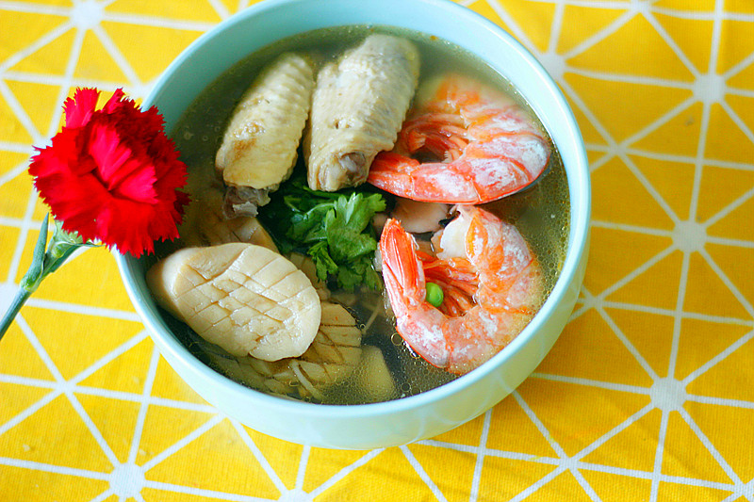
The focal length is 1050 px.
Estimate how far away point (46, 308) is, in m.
0.442
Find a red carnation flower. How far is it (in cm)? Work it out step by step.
Position in the image: (112, 173)
Edges: (65, 102), (155, 239)
Size in the image = √((155 - 65)² + (239 - 102)²) = 164 px
Physical size ≈ 5.3 cm
Distance from the camera = focal length · physical size / size in the image = 1050 · 5.3 / 164 = 33.9 cm
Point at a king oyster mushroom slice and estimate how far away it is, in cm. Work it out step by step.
Position in the image: (240, 299)
Edges: (150, 269), (318, 326)
Size in the image = √((318 - 150)² + (326 - 269)²) = 177 px
Physical size ≈ 6.3 cm
Distance from the camera = focal length · physical size / size in the image = 1050 · 6.3 / 177 = 37.4 cm
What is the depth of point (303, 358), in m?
0.384
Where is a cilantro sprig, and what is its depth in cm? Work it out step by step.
Position in the image: (327, 230)
Edges: (272, 194), (381, 282)
Size in the image = √((381 - 272)² + (282 - 194)²) = 140 px
Physical size ≈ 5.3 cm
Distance from the camera = focal length · physical size / size in the image = 1050 · 5.3 / 140 = 39.8 cm
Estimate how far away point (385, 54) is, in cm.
41.5
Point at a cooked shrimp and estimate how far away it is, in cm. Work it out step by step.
Position in the image: (462, 148)
Edges: (371, 165), (541, 133)
Size in the image = √((541 - 371)² + (165 - 133)²) = 173 px
Physical size ≈ 6.6 cm
Distance from the camera = focal length · physical size / size in the image = 1050 · 6.6 / 173 = 40.1 cm
